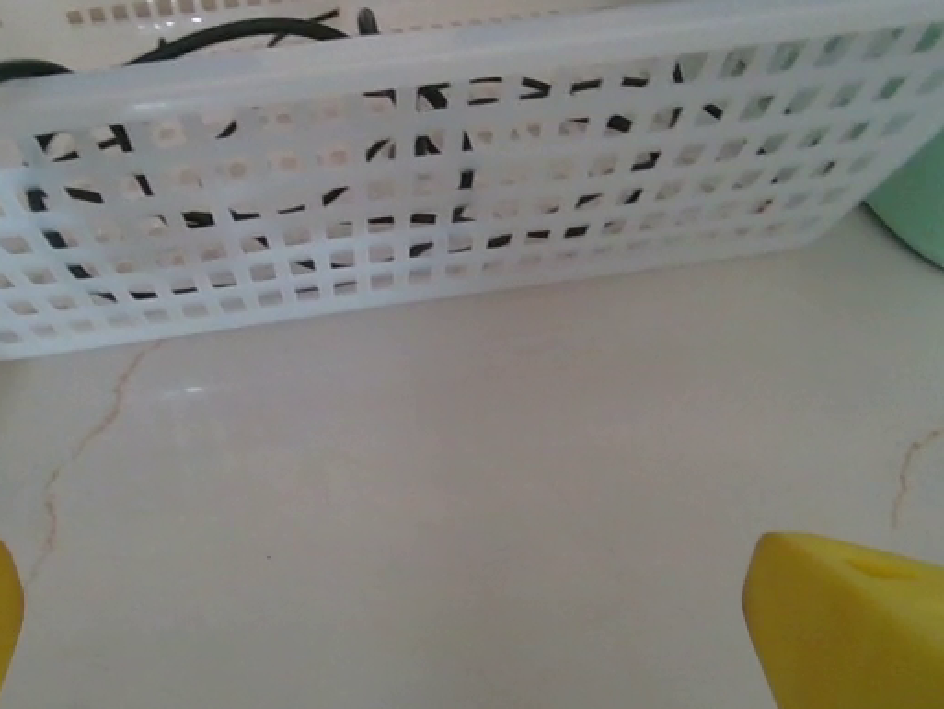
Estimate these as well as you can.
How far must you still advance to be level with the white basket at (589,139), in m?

0.087 metres.

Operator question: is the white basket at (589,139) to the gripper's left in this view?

No.

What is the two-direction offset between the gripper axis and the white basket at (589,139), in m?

0.046 metres right; 0.037 metres up.

